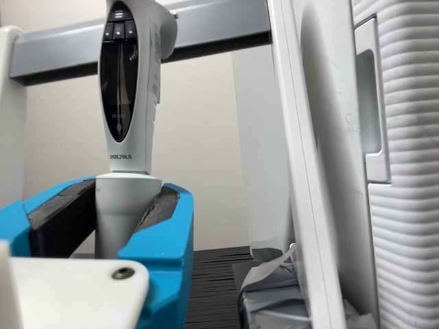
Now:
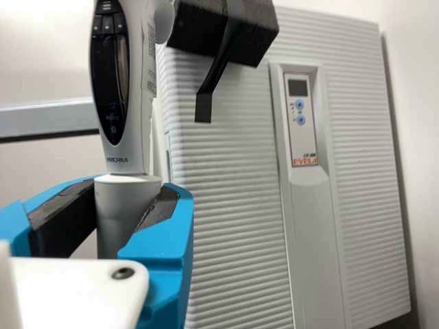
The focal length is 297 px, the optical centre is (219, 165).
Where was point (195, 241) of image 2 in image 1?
[432, 201]
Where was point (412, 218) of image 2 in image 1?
out of view
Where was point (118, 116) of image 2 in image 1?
moved
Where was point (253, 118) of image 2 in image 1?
out of view
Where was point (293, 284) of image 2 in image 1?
out of view
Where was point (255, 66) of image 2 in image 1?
out of view
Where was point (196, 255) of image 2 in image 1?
[434, 224]
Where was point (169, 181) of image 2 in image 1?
[369, 103]
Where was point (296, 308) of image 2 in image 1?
out of view
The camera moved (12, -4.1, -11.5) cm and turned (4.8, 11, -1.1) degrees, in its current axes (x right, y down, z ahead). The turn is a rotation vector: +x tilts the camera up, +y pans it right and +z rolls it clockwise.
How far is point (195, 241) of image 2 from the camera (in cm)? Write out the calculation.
In image 1: (432, 201)
Lens distortion: small
With the camera's turn undone = (432, 201) rotated by (-4.8, -11, 1.1) degrees = (357, 225)
Disparity in x = 357 − 195 = 162 px
Pixels from centre = 357 − 219 = 138 px
Depth = (focal length × move right − pixels from centre × move ahead) ÷ disparity = (297 × 12 − 138 × (-11.5)) ÷ 162 = (3564 − (-1587)) ÷ 162 = 5151 ÷ 162 = 31.8 cm
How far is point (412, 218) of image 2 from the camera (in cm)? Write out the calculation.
In image 1: out of view, so can't triangulate
Estimated depth ≈ 42.0 cm
